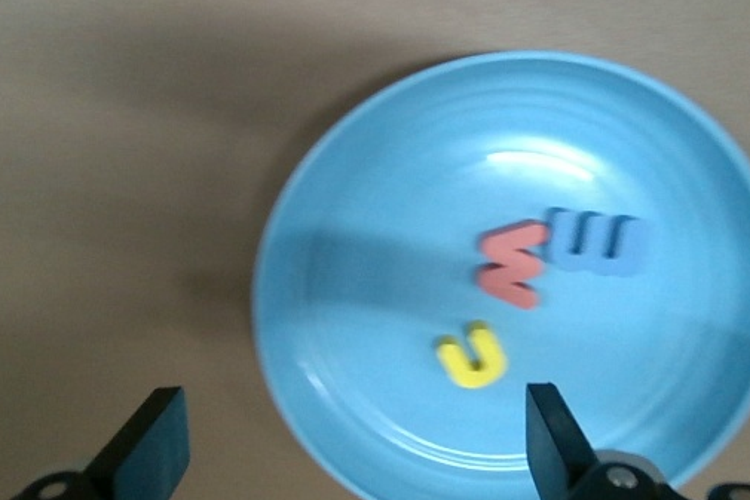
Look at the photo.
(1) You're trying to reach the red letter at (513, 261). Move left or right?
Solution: Right
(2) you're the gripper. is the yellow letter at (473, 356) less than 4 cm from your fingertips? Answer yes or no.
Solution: No
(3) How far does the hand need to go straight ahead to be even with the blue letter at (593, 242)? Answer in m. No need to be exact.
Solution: 0.07 m
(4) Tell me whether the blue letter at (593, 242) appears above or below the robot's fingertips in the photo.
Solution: Above
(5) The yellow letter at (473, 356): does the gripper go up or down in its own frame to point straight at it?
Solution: Down
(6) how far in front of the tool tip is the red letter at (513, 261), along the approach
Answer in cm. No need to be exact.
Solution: 7 cm
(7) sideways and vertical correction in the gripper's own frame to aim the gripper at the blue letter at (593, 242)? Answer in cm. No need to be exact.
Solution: 9 cm right, 3 cm up
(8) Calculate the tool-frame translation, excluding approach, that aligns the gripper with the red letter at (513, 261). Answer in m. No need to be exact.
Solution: 0.06 m right, 0.02 m up
